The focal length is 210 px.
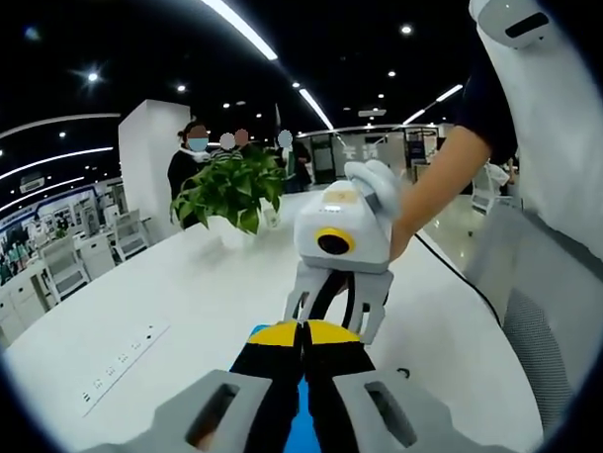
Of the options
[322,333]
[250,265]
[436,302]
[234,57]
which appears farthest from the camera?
[234,57]

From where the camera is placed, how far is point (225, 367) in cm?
22.6

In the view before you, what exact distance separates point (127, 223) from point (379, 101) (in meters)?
5.915

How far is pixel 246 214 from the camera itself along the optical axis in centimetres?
59.9

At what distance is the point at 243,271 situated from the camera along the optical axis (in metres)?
0.516

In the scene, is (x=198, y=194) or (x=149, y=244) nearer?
(x=198, y=194)

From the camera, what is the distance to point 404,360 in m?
0.199

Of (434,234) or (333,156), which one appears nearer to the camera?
(434,234)

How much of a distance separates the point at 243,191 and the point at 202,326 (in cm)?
35.5

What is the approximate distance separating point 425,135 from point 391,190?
632.1 cm

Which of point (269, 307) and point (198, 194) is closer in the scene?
point (269, 307)

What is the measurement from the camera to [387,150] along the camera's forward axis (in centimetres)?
514.2

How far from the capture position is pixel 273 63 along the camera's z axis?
2.636 m

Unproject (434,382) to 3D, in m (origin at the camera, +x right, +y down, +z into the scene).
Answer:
(0.153, 0.179, 0.151)

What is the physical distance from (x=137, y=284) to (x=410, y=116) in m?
6.473

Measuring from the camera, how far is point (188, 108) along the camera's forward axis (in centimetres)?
294.9

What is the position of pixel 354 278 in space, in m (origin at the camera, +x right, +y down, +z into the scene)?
(0.045, 0.044, 0.169)

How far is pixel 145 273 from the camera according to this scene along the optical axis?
55.5 cm

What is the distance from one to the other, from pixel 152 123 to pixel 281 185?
9.974 feet

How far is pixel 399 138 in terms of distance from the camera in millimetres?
4981

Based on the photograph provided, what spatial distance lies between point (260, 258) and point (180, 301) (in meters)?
0.258

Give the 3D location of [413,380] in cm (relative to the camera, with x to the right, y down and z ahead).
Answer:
(13.0, 17.8, 16.6)

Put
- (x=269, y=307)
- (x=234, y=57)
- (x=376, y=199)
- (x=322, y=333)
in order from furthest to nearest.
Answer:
(x=234, y=57), (x=269, y=307), (x=376, y=199), (x=322, y=333)
